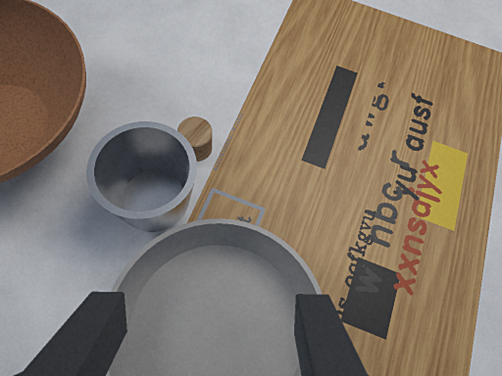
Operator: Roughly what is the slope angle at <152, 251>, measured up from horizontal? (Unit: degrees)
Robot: roughly 80 degrees
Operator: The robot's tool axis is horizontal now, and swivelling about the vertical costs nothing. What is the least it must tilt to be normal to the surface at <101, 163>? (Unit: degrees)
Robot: roughly 8 degrees
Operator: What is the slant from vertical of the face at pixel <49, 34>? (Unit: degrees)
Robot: roughly 32 degrees
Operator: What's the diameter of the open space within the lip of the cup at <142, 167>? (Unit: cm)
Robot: roughly 6.0 cm
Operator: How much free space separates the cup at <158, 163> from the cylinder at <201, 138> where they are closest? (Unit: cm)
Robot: roughly 1.1 cm
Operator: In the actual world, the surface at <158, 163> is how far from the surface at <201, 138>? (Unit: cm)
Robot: roughly 3.8 cm
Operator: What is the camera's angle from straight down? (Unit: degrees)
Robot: roughly 23 degrees
